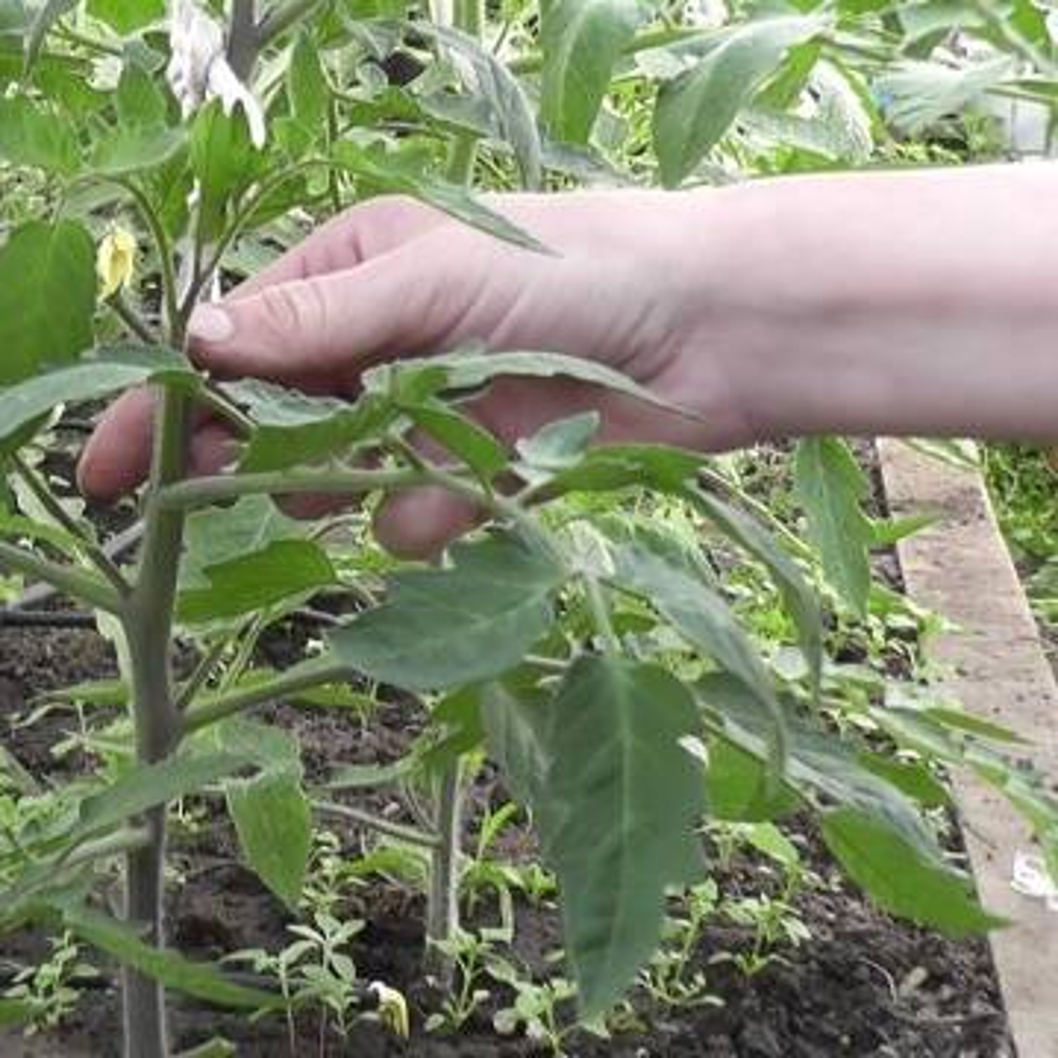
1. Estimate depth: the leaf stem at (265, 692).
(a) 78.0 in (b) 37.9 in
b
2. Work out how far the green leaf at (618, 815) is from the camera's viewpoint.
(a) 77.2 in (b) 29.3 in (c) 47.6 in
b
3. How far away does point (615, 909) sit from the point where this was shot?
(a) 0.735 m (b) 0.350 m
a
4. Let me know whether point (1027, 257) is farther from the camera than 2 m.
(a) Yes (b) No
b
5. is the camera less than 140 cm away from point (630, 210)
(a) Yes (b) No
a
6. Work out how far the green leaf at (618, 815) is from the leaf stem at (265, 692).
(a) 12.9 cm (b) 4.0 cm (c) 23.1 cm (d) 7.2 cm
c
